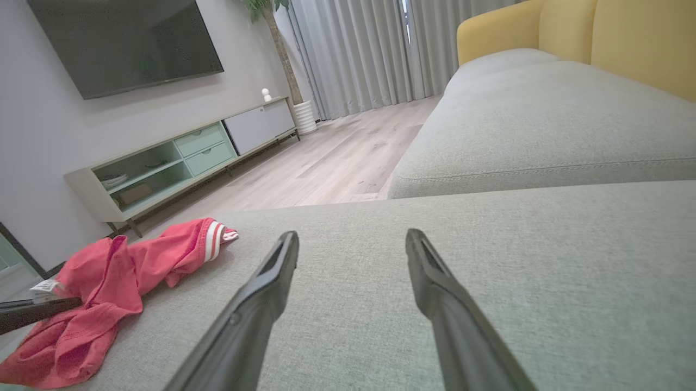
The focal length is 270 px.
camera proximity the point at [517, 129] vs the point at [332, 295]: point at [332, 295]
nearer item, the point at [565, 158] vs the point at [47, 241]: point at [565, 158]
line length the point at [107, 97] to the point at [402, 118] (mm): 2324
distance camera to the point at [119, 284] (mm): 291
